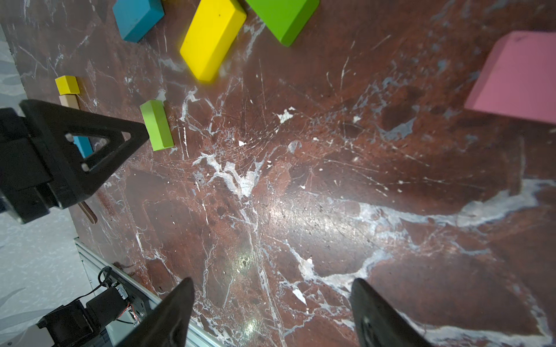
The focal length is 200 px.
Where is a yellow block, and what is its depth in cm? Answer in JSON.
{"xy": [219, 19], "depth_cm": 14.3}
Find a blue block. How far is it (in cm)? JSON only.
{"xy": [137, 15], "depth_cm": 18.5}
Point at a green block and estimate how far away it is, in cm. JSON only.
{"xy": [153, 112], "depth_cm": 21.6}
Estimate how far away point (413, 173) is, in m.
0.120
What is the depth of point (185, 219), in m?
0.263
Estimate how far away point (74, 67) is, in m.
0.311
